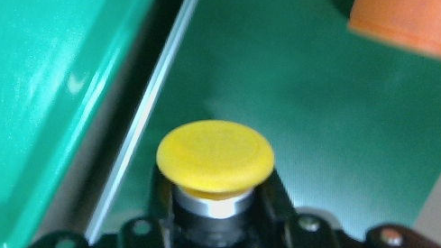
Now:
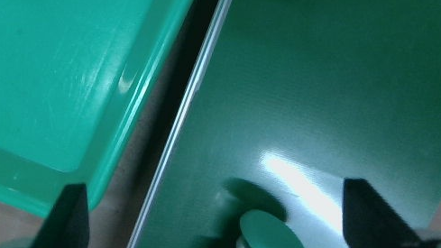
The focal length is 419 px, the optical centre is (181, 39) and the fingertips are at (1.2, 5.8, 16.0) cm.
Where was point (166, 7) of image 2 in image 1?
[117, 18]
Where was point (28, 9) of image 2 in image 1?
out of view
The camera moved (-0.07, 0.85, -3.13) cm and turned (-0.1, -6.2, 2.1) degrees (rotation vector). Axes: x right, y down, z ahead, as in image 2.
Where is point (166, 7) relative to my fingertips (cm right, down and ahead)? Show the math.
Match in image 1: (117, 18)
Lens distortion: small
Corrected for the turn = (117, 18) rotated by (0.1, 6.2, -2.1) degrees = (162, 19)
Disparity in y = 19 - 7 = 12 px
Pixels from centre = 19 - 39 = -20 px
Depth = (focal length × move down - pixels from centre × move ahead) / disparity = (419 × 0.85 - (-20) × (-3.13)) / 12 = (356.15 - 62.6) / 12 = 293.55 / 12 = 24.5 cm
Right of the camera = (x - centre x) × depth / focal length = (166 - 181) × 24.5 / 419 = -0.9 cm
Down from the camera = (y - centre y) × depth / focal length = (7 - 39) × 24.5 / 419 = -1.9 cm
Offset = (right, down, depth) - fingertips = (-0.9, -1.9, 24.5) - (1.2, 5.8, 16.0) = (-2.1, -7.7, 8.5) cm
Is that point where the fingertips would close? no
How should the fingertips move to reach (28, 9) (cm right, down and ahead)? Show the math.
Match in image 1: out of view, so can't triangulate
Estimated depth ≈ 26.5 cm
Right of the camera = (x - centre x) × depth / focal length = (28 - 181) × 26.5 / 419 = -9.7 cm
Down from the camera = (y - centre y) × depth / focal length = (9 - 39) × 26.5 / 419 = -1.9 cm
Offset = (right, down, depth) - fingertips = (-9.7, -1.9, 26.5) - (1.2, 5.8, 16.0) = (-10.9, -7.7, 10.5) cm
Is that point where the fingertips would close? no
